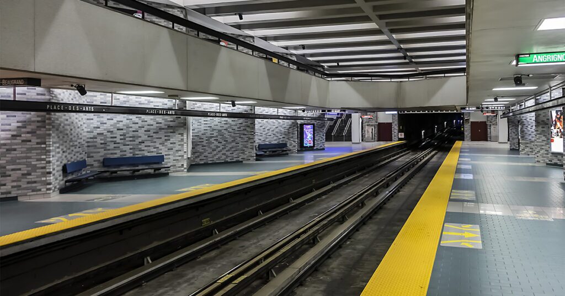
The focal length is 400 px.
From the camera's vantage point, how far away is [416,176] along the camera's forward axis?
1708cm

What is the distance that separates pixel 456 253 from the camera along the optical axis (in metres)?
5.58

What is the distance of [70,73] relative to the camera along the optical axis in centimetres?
695

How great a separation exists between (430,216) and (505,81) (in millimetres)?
6581

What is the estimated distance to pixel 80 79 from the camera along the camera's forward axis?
7367 millimetres

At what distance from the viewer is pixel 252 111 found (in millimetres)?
20266

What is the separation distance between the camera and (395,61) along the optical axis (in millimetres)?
20375

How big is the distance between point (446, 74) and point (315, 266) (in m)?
17.6

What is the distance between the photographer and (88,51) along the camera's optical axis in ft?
23.9

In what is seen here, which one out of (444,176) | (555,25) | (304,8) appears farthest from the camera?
(444,176)

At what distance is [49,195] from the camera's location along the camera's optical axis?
10359 millimetres

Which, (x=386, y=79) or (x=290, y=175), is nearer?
(x=290, y=175)

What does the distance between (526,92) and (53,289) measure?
16.1m

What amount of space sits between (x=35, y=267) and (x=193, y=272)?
2.09 metres

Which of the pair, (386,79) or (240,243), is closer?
(240,243)

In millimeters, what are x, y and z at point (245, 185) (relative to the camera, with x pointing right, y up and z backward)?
(-896, -923, -9836)

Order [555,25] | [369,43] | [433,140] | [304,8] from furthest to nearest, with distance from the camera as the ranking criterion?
[433,140], [369,43], [304,8], [555,25]

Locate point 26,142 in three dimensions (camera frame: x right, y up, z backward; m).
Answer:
(-6.40, 0.13, -10.08)

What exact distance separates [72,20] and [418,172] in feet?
51.9

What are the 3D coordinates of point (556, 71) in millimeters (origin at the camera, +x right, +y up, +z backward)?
(6552, 1828, -9633)

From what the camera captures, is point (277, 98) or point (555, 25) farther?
point (277, 98)

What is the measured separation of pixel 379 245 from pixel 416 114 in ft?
137

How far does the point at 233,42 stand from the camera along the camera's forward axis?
1173cm
